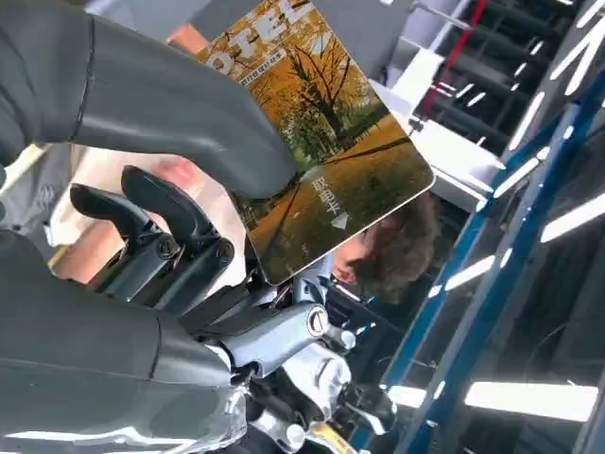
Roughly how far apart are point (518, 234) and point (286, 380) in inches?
132.27

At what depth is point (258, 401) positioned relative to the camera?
1864mm

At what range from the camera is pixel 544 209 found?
439.4cm

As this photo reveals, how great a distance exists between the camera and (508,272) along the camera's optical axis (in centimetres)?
424.3

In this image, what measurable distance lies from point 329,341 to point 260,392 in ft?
1.509

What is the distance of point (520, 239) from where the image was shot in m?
4.298

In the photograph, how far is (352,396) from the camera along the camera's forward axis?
195.9 centimetres

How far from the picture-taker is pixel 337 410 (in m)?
1.953

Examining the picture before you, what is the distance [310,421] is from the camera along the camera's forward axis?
1.867 meters

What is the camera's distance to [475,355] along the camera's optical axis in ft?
13.427

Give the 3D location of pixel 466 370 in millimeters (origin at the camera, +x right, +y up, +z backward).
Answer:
(1611, -1414, -4060)

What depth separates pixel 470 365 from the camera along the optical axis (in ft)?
13.346

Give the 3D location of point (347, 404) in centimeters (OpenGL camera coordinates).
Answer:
(20.9, -83.7, -192.5)

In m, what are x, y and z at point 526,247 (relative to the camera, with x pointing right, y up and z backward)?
(2.319, -0.213, -4.315)
